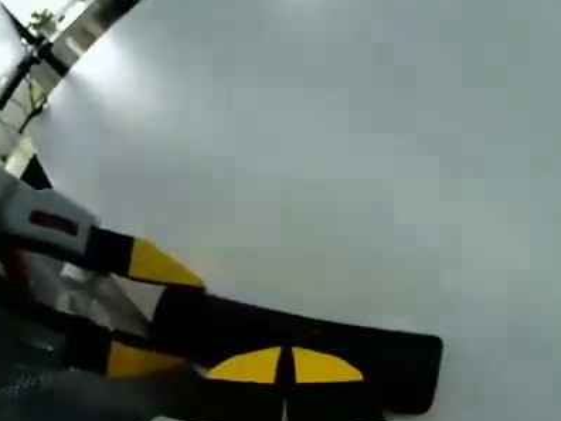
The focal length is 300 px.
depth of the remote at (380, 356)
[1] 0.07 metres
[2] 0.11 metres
2
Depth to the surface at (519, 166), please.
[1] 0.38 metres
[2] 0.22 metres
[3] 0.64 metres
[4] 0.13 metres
4
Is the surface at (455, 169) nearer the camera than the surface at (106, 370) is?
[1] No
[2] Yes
1
